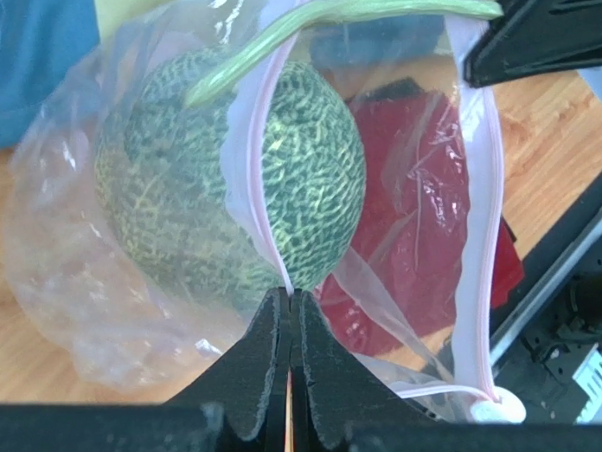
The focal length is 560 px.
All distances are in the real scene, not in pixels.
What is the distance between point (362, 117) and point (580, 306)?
476mm

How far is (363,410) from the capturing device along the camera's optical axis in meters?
0.076

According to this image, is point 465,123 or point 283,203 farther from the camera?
point 465,123

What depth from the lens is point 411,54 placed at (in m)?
0.217

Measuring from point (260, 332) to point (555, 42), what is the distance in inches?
6.67

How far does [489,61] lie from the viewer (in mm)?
208

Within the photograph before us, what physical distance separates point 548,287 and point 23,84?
54.0 centimetres

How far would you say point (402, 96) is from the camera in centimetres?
22.4

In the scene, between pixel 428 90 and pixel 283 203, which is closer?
pixel 283 203

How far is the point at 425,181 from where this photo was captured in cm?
22.4

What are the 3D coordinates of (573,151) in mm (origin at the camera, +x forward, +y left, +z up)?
(698, -337, 93)

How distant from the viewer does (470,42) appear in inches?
8.37

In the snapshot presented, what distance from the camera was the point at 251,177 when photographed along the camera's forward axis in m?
0.161

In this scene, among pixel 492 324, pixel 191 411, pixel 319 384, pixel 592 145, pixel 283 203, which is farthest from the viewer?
pixel 592 145

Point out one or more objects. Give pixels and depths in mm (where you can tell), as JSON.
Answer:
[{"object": "pink-white zipper", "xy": [252, 163], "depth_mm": 161}, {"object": "white zip slider", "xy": [493, 406]}]

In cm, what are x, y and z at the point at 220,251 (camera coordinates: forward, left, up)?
(17.6, 2.5, -0.8)

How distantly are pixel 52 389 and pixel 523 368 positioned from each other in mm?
442

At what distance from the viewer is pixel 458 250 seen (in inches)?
8.57
